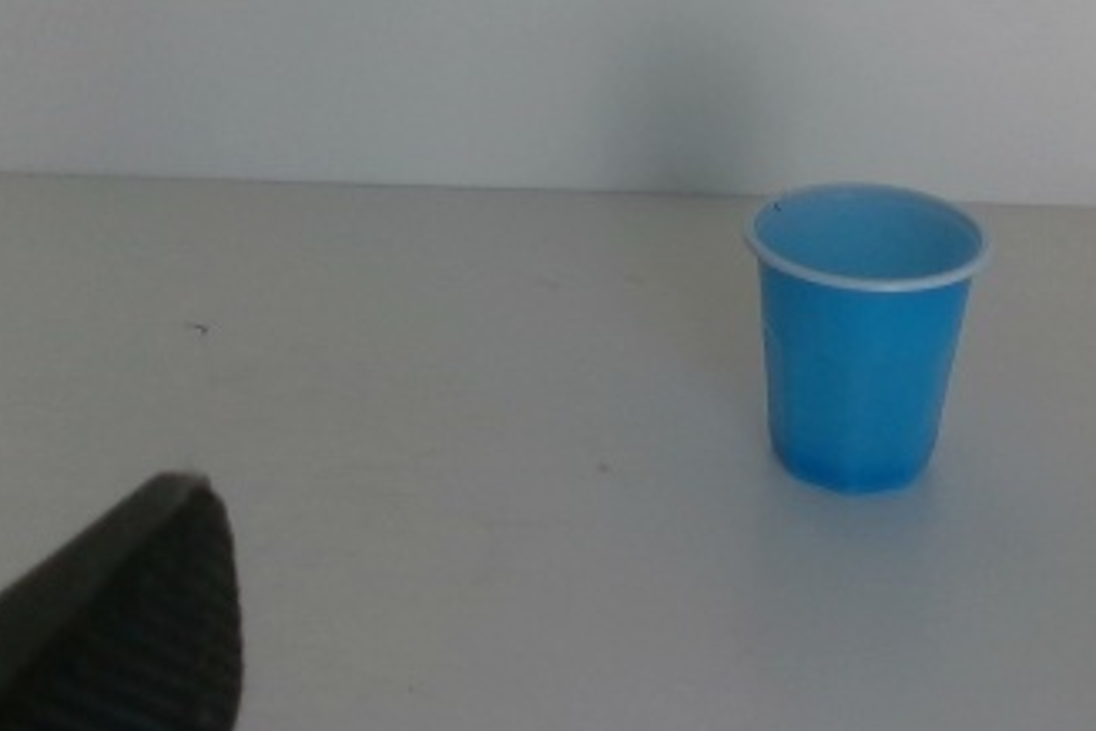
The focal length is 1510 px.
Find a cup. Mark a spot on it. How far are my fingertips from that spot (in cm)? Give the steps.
Where the fingertips would meet: pixel (708, 572), depth ≈ 11.9 cm
Cup: pixel (863, 340), depth ≈ 42.8 cm
Ahead = object depth - fingertip depth = 42.8 - 11.9 = 30.9 cm
Right of the fingertips ≈ 6.1 cm
Down from the fingertips ≈ 1.7 cm
Straight-line distance = √(ahead² + right² + down²) = √(30.9² + 6.1² + 1.7²) = 31.5 cm
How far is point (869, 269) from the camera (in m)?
0.47
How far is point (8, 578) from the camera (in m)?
0.41
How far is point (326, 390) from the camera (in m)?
0.50
